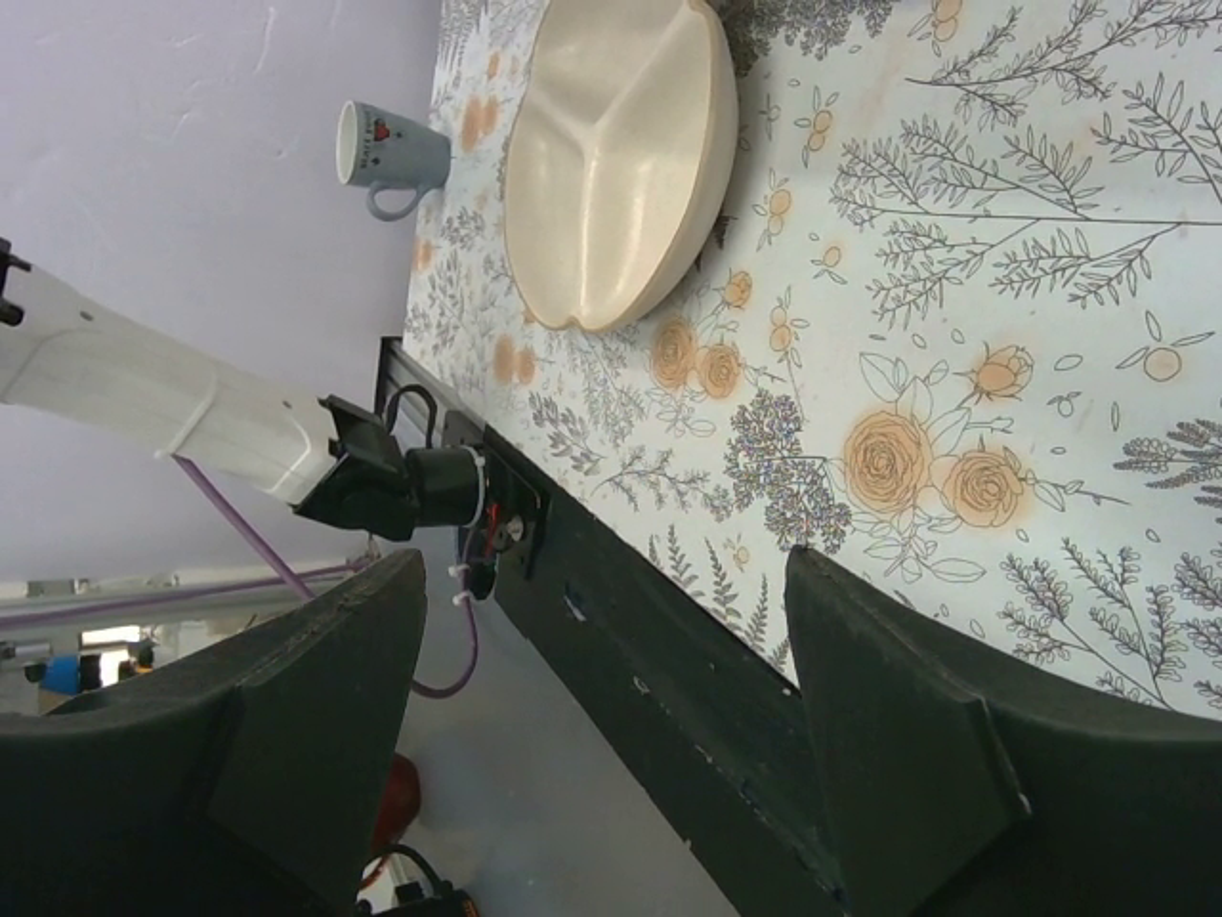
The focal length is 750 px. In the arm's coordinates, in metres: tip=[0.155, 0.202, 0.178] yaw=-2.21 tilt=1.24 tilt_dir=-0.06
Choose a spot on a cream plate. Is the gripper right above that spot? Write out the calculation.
Cream plate: at (625, 132)
Where the gripper would land: (1049, 539)
Offset right in the image ≈ -0.189 m
Offset up in the image ≈ 0.199 m
Image right, in the arm's axes = (cos(yaw), sin(yaw)) = (cos(-2.21), sin(-2.21)) = (-0.597, -0.803)
Image up, in the arm's axes = (-sin(yaw), cos(yaw)) = (0.803, -0.597)
Move = offset right × image right + offset up × image up = -0.189 × (-0.597, -0.803) + 0.199 × (0.803, -0.597) = (0.273, 0.033) m
Target = tip + move = (0.155, 0.202) + (0.273, 0.033) = (0.428, 0.235) m
Distance to move = √(0.273² + 0.033²) = 0.275 m
Lined up (within 0.02 m)? 0.275 ≥ 0.02, so no
